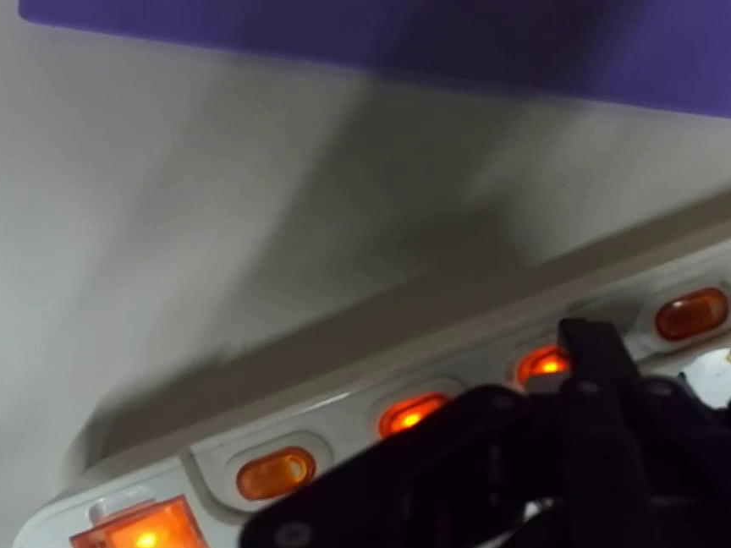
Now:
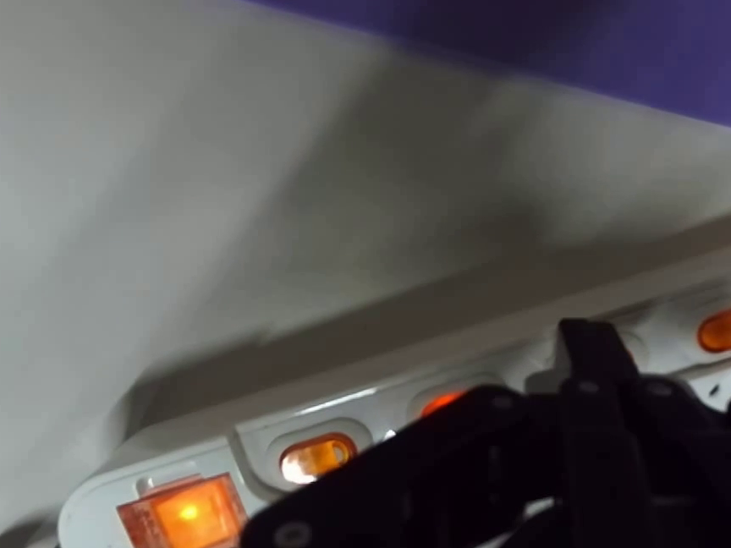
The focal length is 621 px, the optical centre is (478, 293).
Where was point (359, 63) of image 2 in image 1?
[204, 85]
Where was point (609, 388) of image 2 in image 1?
on the gripper
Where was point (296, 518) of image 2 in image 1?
on the gripper
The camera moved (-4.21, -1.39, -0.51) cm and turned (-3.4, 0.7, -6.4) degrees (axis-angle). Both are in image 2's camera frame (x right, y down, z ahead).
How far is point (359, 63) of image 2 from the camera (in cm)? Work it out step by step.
Same point in image 1: (204, 85)
Lens distortion: small
Corrected for the turn = (204, 85) rotated by (3.4, -0.7, 6.4) degrees = (216, 11)
Parallax in x = 216 - 359 = -143 px
Pixels from centre = 216 - 478 = -262 px
Depth = (focal length * move right - pixels from centre * move ahead) / parallax = (621 * (-4.21) - (-262) * (-0.51)) / (-143) = (-2614.41 - 133.62) / (-143) = -2748.03 / (-143) = 19.2 cm
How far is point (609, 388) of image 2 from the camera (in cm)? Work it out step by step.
Same point in image 1: it moves with the camera, so can't triangulate
Estimated depth ~ 12.9 cm
